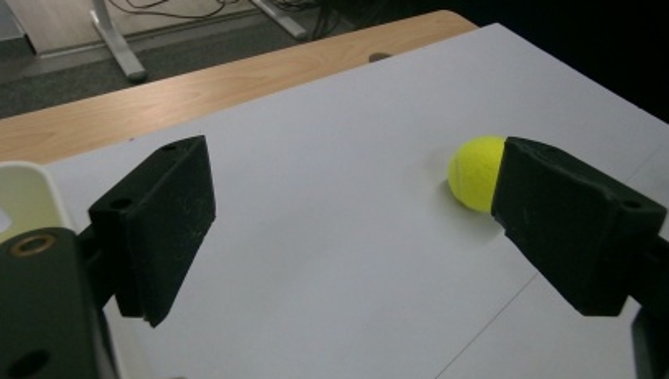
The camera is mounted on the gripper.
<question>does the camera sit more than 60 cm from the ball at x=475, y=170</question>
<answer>No</answer>
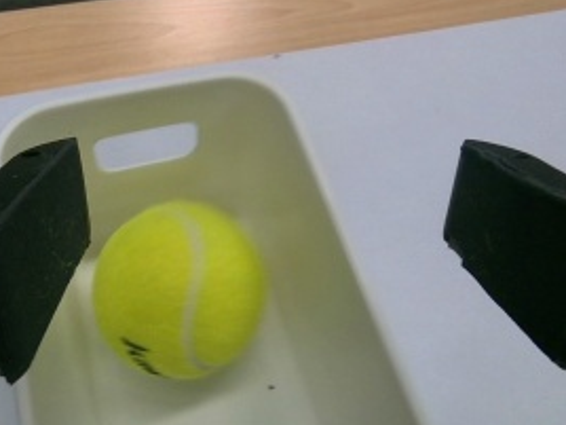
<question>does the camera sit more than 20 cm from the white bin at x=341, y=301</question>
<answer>No</answer>
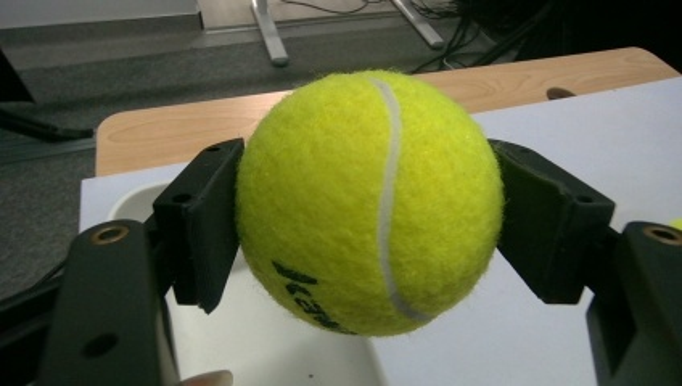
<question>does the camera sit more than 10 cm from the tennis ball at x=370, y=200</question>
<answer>No</answer>
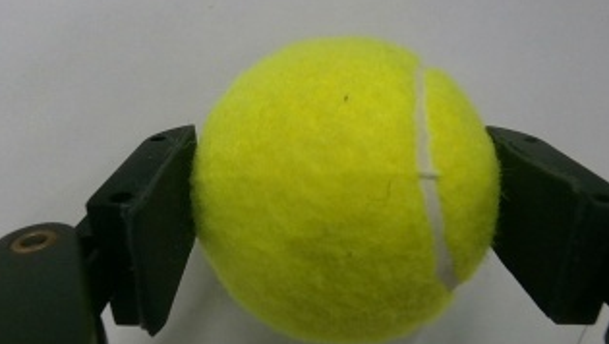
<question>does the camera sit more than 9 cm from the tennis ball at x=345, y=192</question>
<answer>No</answer>
